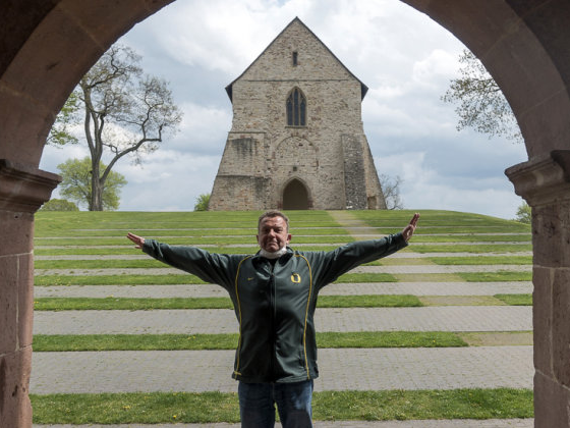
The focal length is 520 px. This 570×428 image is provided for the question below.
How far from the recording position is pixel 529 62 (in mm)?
2828

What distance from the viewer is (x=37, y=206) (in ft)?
11.0

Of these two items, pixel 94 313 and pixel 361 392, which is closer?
pixel 361 392

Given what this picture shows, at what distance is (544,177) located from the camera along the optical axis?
2.69 m

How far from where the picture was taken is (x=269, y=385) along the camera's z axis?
2981 mm

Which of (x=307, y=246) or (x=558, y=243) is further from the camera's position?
(x=307, y=246)

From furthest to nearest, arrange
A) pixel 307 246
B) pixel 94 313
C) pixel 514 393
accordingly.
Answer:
pixel 307 246
pixel 94 313
pixel 514 393

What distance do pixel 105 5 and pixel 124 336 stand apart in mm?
6495

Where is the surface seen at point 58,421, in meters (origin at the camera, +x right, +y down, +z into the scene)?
(-2.19, 2.01, 5.12)

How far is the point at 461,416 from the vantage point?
4896 mm

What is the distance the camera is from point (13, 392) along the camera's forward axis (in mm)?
3111

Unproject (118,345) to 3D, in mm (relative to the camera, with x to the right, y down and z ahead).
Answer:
(-2529, 2015, 8012)

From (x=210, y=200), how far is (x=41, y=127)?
2983 centimetres

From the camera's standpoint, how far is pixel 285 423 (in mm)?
2977

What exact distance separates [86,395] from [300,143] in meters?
29.1

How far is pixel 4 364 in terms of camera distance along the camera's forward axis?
3040mm

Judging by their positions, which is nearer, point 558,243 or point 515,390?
point 558,243

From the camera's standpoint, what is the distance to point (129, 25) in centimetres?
343

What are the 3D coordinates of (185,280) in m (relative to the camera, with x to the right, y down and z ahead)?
(-2.49, 1.69, 13.17)

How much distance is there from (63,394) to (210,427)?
2064 mm

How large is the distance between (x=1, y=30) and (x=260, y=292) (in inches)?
78.2

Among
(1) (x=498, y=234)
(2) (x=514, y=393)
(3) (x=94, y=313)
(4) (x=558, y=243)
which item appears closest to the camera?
(4) (x=558, y=243)

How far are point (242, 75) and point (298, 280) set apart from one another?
32.6 m
